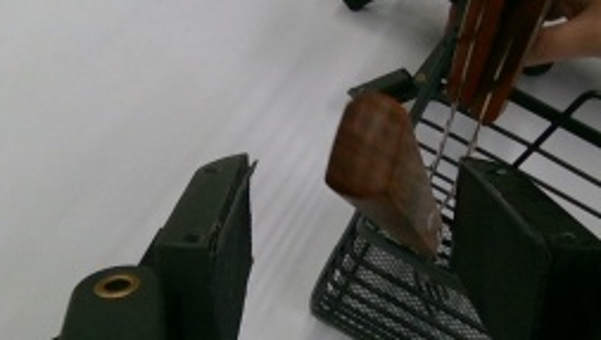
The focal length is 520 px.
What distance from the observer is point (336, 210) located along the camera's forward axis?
0.973ft

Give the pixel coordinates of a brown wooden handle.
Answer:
(383, 172)

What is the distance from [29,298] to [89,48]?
0.504ft

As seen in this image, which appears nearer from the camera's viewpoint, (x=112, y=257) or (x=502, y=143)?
(x=112, y=257)

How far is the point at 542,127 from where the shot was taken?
348mm

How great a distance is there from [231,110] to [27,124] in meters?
0.115

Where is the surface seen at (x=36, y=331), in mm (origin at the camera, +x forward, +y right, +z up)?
(245, -125, -77)

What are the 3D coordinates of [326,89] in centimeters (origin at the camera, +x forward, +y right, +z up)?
(33.5, 1.7, 5.2)

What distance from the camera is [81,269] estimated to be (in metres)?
0.261

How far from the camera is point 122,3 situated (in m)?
0.340

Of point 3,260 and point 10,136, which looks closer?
point 3,260

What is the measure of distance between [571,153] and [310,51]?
189 mm

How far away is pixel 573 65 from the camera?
37.9 centimetres

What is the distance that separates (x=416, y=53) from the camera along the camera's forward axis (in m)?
0.360

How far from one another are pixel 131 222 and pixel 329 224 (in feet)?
0.351

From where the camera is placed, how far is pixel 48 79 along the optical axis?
306 millimetres

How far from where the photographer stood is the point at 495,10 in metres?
0.164

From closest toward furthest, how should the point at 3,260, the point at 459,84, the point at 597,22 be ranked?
the point at 459,84, the point at 3,260, the point at 597,22
